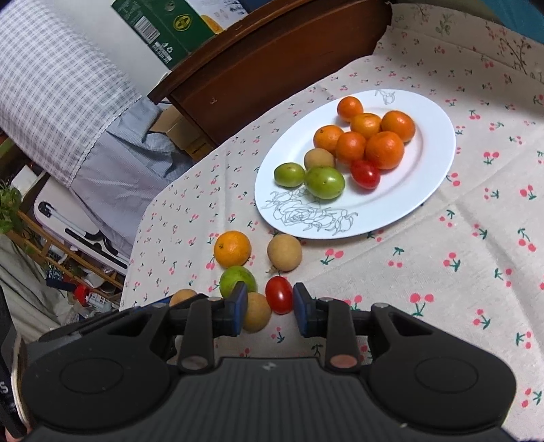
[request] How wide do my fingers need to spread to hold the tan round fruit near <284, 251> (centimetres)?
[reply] The tan round fruit near <284, 251>: about 2.6cm.
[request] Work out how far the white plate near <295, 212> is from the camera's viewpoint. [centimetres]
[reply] Estimated at 21.1cm.
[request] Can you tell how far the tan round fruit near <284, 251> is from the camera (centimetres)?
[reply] Estimated at 18.4cm.
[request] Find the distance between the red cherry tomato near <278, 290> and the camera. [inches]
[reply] 6.6in or so.
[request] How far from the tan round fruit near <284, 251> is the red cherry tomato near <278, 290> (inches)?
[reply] The distance is about 1.2in.
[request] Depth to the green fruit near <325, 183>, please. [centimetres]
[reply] Depth: 19.3cm.
